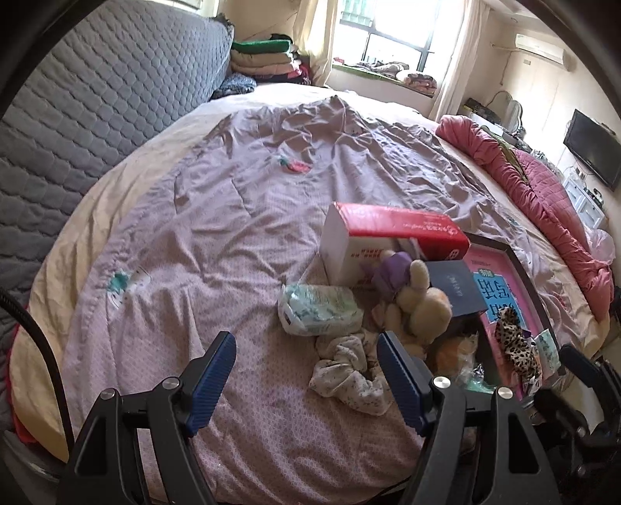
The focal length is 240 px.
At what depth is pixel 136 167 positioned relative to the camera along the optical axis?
37.2cm

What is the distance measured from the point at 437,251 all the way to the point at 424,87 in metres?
3.210

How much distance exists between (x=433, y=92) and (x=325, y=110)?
2837 millimetres

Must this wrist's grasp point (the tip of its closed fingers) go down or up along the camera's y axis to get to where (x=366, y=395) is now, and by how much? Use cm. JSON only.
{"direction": "down", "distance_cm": 6.6}

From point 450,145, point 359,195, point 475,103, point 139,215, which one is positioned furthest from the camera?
point 475,103

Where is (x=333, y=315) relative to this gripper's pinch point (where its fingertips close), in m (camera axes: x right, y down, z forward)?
(0.023, 0.004, 0.081)

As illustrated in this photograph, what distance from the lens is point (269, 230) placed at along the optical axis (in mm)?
313

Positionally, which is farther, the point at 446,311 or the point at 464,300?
the point at 464,300

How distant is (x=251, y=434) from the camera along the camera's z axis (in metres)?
0.157

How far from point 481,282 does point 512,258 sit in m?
0.152

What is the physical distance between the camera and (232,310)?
22.5 cm

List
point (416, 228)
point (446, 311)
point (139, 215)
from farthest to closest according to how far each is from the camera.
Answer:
point (139, 215)
point (416, 228)
point (446, 311)

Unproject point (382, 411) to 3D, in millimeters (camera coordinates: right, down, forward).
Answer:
(64, 120, 174)

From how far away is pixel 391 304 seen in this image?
8.94 inches

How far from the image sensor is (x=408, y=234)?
24.1 centimetres

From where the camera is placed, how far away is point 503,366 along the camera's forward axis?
0.203m

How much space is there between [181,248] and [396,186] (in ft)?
1.409

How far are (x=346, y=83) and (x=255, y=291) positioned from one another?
9.737 feet

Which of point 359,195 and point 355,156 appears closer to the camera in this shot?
point 359,195

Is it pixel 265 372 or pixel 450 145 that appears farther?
pixel 450 145

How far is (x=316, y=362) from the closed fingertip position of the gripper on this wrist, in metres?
0.096

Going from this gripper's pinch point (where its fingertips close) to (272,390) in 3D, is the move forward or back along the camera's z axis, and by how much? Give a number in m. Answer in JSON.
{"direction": "forward", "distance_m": 0.053}

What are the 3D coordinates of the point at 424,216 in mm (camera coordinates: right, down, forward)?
(148, -71, 274)

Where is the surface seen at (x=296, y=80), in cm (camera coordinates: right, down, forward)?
(-8.7, -145.4, 138.3)

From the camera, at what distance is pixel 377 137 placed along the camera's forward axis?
68.7 cm

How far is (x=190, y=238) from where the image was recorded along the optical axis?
0.282 meters

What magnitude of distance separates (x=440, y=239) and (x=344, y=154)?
367 mm
